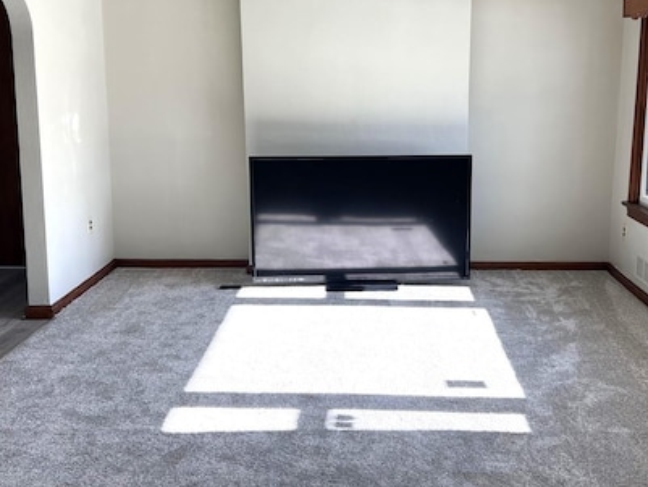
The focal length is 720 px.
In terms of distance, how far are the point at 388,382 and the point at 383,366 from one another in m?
0.19

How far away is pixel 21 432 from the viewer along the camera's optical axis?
10.5ft

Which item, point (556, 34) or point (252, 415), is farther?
point (556, 34)

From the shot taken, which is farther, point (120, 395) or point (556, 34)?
point (556, 34)

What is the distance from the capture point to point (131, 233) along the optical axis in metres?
5.65

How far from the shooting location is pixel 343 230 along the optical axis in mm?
4955

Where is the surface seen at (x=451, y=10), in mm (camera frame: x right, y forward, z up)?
(897, 4937, 1636)

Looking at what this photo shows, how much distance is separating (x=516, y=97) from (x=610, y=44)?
2.54 feet

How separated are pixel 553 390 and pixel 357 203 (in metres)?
1.95

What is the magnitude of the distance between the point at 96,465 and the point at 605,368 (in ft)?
8.10

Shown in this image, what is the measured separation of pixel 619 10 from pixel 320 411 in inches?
144

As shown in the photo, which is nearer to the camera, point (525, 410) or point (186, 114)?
point (525, 410)

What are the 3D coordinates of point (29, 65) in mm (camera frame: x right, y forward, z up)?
(-1712, 4291, 1042)

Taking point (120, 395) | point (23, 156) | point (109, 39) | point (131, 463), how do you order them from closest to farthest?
point (131, 463) → point (120, 395) → point (23, 156) → point (109, 39)

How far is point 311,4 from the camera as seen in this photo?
498cm

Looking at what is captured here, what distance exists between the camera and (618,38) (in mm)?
5045

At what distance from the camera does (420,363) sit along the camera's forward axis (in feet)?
12.5

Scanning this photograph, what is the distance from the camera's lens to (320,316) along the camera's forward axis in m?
4.55

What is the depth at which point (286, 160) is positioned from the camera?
15.8ft

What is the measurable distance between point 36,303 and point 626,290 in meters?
3.87

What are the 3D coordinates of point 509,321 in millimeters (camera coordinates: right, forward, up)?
(1146, 4402, -476)

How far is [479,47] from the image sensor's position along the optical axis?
513 cm

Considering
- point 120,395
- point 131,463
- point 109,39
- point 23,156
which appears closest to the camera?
point 131,463
